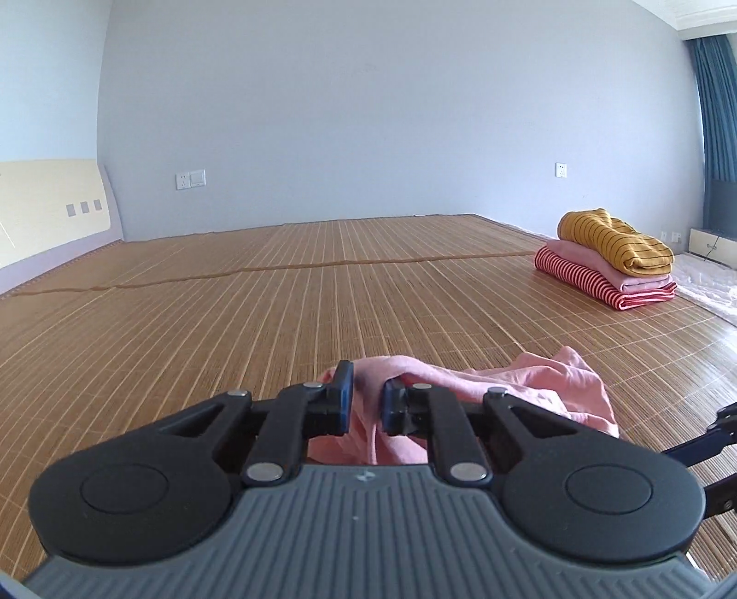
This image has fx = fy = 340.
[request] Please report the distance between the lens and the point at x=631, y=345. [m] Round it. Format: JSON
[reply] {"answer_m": 0.4}
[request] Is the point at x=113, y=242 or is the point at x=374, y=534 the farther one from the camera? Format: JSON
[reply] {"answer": "point at x=113, y=242"}
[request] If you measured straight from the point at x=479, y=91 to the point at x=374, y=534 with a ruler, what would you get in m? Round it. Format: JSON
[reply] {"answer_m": 2.0}
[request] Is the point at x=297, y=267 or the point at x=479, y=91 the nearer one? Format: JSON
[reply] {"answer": "point at x=297, y=267"}
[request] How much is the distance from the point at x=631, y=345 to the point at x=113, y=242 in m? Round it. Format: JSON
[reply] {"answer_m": 2.0}
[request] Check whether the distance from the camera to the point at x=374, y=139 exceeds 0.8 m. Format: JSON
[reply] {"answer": true}
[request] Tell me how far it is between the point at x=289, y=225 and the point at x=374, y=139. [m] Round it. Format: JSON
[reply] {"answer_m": 0.6}
